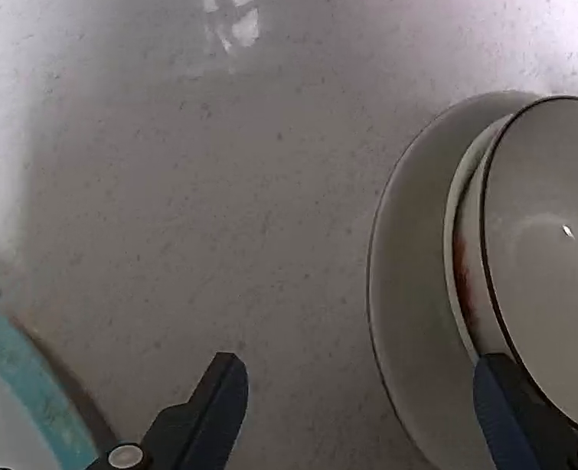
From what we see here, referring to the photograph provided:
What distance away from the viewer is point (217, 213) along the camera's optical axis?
0.199 meters

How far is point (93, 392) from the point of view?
0.564 ft

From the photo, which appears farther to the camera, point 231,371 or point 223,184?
point 223,184

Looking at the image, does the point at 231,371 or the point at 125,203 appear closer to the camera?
the point at 231,371

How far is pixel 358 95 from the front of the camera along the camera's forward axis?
0.233 meters

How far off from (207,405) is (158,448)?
0.015m

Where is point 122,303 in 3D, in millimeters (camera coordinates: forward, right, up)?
(183, -67, -26)

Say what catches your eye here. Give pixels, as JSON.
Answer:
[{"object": "red-marked bowl", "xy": [462, 280]}, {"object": "white plate", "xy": [406, 243]}]

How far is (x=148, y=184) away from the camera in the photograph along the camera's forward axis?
0.198m

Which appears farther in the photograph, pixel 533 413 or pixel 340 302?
pixel 340 302

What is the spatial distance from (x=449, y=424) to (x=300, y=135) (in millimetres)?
145

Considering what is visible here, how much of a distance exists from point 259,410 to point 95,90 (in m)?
0.163

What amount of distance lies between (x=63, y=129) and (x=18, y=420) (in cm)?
12.6

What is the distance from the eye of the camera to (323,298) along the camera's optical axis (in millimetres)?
198

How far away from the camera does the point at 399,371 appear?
0.189 metres

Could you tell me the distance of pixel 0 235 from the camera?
179 mm

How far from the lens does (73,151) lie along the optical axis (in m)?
0.197

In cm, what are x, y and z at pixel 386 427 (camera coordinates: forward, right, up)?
(18.9, 4.0, -8.2)
